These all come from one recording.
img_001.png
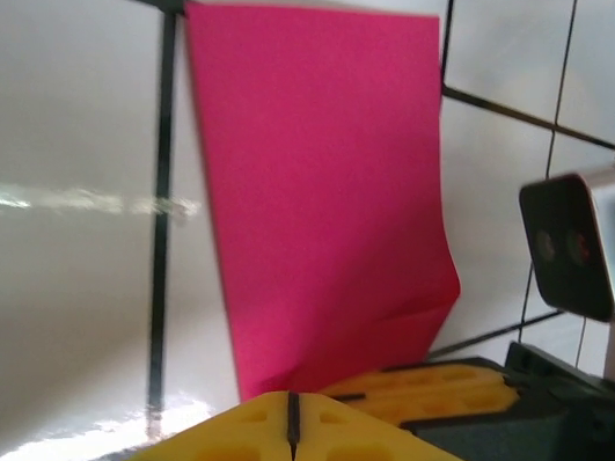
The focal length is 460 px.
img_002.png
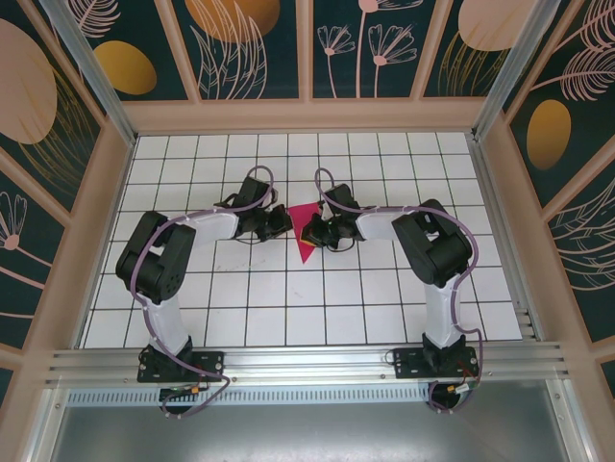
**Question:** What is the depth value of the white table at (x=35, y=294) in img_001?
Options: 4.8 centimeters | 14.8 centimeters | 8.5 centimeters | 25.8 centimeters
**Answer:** 8.5 centimeters

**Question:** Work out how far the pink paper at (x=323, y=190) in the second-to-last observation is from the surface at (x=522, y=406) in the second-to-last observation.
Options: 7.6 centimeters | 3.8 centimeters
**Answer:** 7.6 centimeters

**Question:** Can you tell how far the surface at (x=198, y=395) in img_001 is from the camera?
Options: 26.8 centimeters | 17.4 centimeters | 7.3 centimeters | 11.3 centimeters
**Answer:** 11.3 centimeters

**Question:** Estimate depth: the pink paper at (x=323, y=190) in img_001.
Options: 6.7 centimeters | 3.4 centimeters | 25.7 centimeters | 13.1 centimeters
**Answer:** 13.1 centimeters

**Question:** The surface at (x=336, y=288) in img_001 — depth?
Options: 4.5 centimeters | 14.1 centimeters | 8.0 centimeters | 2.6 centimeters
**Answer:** 14.1 centimeters

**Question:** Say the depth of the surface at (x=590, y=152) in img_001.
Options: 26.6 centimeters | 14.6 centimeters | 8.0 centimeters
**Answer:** 26.6 centimeters

